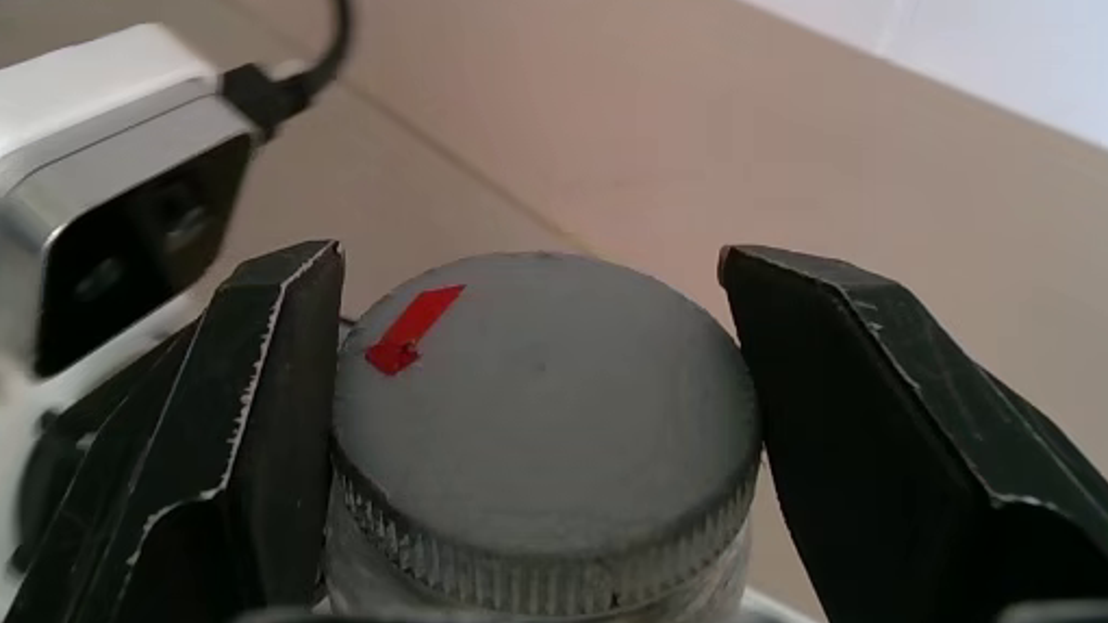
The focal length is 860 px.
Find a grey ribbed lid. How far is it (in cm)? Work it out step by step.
Location: (544, 426)
Edges: (335, 435), (759, 435)
Apparent size = 759 − 335 = 424 px
Real size ≈ 4.2 cm
Depth = focal length × real size / apparent size = 860 × 4.2 / 424 = 8.5 cm
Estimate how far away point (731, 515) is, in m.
0.081
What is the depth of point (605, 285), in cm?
10.5
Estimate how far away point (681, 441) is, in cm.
8.4
